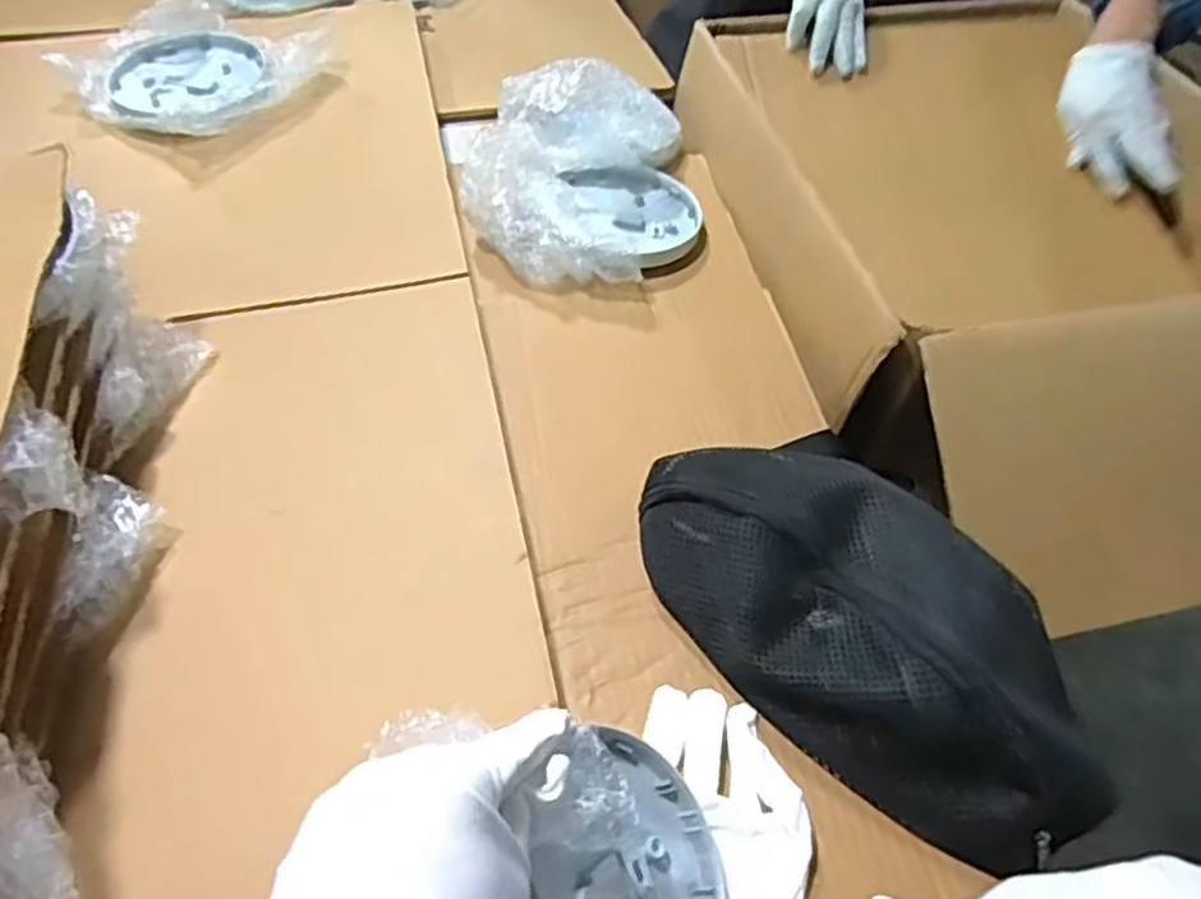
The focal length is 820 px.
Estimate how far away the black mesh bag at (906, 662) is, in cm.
45.0
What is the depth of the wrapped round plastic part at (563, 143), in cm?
67.8
